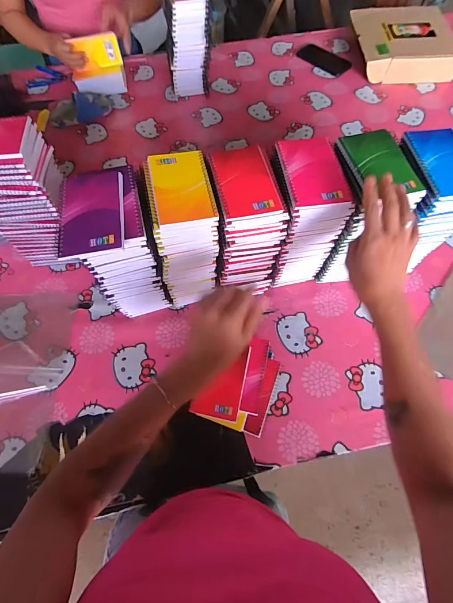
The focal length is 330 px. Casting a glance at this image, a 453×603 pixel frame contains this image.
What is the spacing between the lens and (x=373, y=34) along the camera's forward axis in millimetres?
955

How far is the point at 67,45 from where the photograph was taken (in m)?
0.821

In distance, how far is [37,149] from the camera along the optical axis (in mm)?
485

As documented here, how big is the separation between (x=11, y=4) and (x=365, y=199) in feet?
3.952

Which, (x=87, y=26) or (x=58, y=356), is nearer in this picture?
(x=58, y=356)

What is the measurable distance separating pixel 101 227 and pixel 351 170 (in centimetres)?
36.5

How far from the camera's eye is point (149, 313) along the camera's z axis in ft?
2.122

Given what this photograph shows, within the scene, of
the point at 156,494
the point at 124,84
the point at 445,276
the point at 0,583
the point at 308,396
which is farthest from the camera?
the point at 124,84

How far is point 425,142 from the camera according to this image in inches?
19.79

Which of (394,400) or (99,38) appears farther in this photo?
(99,38)

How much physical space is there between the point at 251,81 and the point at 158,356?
888mm

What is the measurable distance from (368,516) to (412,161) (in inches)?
53.12

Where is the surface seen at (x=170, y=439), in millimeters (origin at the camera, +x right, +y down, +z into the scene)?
(-96, 233, 556)

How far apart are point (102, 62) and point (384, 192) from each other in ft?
3.031

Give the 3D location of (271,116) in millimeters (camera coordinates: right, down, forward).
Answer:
(128, -524, 907)

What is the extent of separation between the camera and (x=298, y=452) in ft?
1.836

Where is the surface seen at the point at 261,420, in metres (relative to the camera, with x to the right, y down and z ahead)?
(0.058, 0.200, 0.558)

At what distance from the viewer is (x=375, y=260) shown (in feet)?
1.327

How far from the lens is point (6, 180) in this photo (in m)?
0.472

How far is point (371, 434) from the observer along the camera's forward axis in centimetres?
58.0

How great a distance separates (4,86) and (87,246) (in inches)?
37.32

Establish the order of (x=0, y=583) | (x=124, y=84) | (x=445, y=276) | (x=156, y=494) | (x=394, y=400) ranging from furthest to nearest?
(x=124, y=84)
(x=445, y=276)
(x=156, y=494)
(x=394, y=400)
(x=0, y=583)

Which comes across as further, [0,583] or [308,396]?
[308,396]
